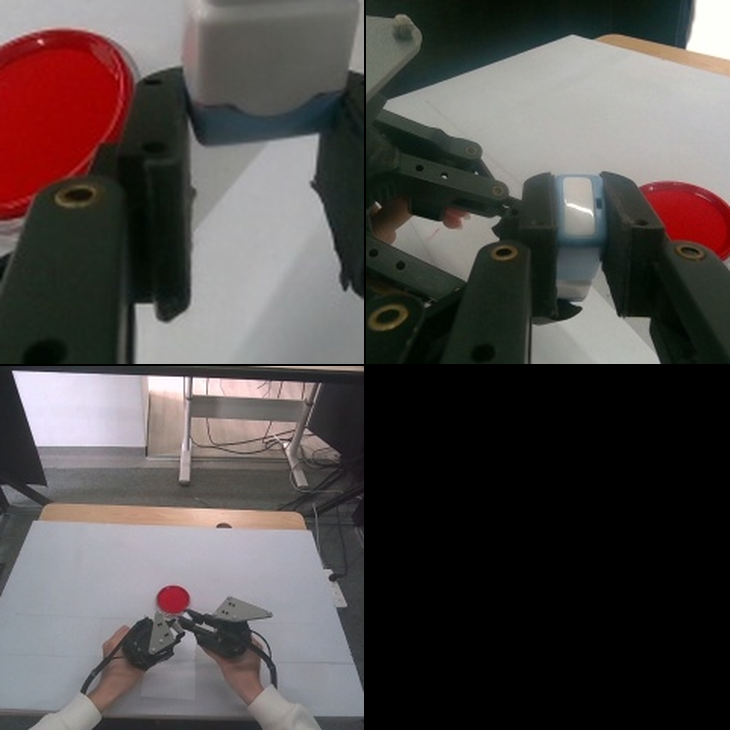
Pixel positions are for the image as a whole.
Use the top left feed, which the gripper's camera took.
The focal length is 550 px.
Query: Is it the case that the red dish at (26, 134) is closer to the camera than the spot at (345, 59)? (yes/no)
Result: No.
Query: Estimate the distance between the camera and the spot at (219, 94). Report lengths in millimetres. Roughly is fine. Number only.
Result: 99
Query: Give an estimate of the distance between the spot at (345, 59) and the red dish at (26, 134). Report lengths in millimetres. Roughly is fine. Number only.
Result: 116
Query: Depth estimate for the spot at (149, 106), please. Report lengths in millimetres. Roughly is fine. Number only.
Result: 100
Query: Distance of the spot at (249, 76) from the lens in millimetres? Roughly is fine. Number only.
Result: 97
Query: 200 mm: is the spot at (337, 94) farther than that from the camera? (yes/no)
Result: No.
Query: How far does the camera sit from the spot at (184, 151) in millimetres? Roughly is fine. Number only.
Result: 85
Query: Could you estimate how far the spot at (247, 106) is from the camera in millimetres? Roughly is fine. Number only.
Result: 101
